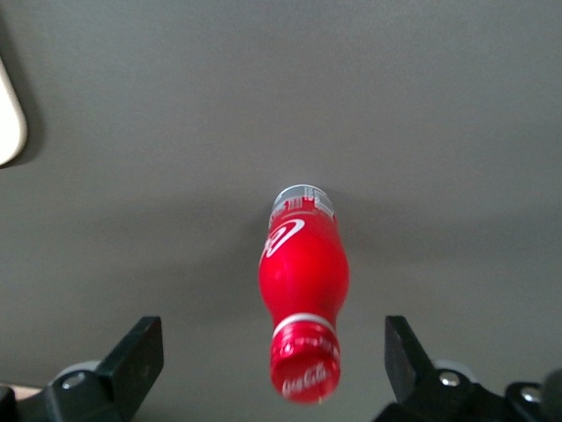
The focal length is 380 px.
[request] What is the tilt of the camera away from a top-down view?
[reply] about 19 degrees
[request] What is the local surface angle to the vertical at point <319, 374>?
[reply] about 85 degrees
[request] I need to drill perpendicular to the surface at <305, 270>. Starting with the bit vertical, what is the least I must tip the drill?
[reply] about 64 degrees
